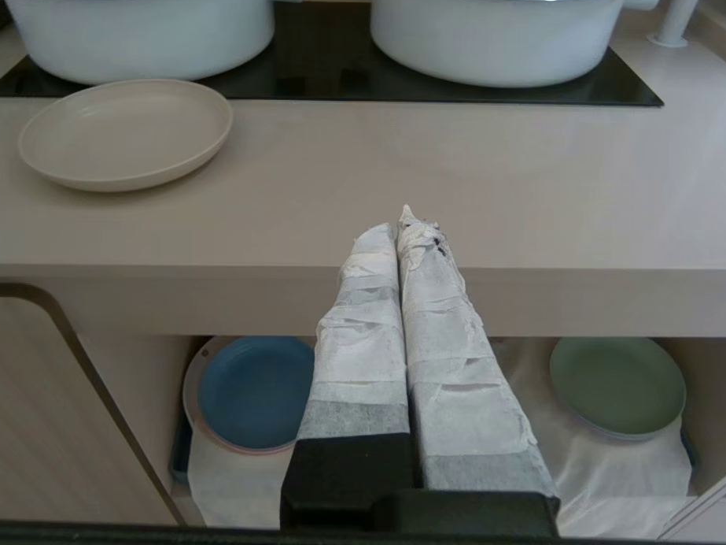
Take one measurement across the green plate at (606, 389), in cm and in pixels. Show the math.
Real span ~ 19.0 cm
Endpoints: (552, 389), (687, 389)
Span in pixels = 687 - 552 = 135 px
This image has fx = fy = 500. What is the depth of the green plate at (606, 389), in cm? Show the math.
Distance from the camera = focal length * real span / span in pixels = 500 * 19.0 / 135 = 70.4 cm
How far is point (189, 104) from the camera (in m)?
0.54
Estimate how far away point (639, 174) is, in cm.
47.8
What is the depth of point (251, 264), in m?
0.38
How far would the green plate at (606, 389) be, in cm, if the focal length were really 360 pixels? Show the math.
Distance from the camera = focal length * real span / span in pixels = 360 * 19.0 / 135 = 50.7 cm
